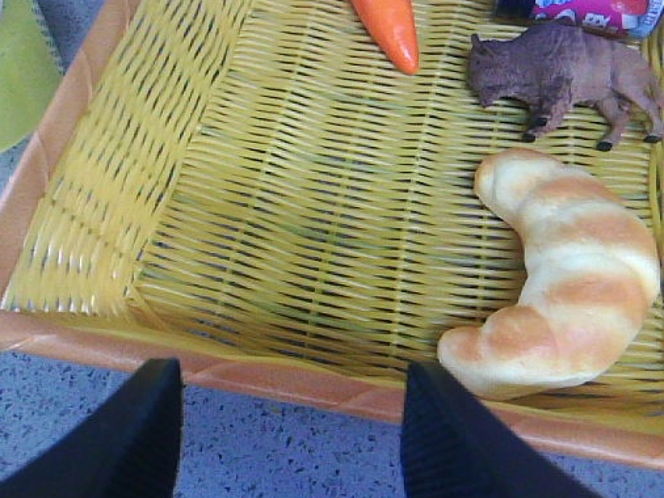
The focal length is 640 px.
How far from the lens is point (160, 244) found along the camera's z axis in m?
0.285

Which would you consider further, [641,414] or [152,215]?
[152,215]

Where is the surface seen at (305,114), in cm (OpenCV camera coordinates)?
(-1.3, -6.7, 32.2)

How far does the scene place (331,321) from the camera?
27.2 centimetres

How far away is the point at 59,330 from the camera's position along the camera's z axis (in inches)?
7.76

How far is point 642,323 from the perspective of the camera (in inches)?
9.83

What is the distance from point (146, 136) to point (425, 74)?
0.489 feet

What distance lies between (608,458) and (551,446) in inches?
0.60

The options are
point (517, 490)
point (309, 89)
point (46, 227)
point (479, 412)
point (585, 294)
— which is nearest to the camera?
point (517, 490)

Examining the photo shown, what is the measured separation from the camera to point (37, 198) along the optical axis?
216 mm

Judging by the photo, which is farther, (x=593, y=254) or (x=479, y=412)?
(x=593, y=254)

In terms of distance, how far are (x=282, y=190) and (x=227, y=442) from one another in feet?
0.379

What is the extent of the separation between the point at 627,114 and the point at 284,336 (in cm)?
19.7

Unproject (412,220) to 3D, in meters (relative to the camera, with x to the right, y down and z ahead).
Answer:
(0.037, -0.013, 0.297)

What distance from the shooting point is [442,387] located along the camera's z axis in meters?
0.103

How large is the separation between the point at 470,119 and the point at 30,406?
0.787 feet

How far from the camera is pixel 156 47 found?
0.279 meters

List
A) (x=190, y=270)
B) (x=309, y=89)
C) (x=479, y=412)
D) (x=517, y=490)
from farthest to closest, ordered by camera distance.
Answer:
(x=309, y=89) → (x=190, y=270) → (x=479, y=412) → (x=517, y=490)

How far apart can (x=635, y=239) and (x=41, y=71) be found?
277 millimetres

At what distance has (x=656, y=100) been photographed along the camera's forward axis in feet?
1.039

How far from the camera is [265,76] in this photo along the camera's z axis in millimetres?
331

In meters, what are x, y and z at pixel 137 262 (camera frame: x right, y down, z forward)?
(-0.084, 0.006, 0.274)

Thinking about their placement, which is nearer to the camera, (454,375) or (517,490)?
(517,490)
